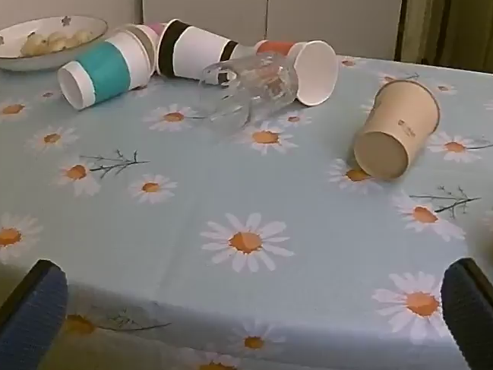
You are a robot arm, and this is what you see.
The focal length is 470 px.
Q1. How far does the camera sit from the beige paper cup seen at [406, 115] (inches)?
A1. The camera is 15.7 inches from the beige paper cup seen at [406, 115].

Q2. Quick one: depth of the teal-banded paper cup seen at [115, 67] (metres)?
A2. Roughly 0.506 metres.

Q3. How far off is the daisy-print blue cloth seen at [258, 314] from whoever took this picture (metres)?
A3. About 0.276 metres.

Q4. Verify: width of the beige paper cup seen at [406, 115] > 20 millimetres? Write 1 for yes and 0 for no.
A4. 1

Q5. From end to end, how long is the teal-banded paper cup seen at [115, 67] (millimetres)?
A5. 115 millimetres or so.

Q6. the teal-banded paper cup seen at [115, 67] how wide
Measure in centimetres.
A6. About 6.3 centimetres across.

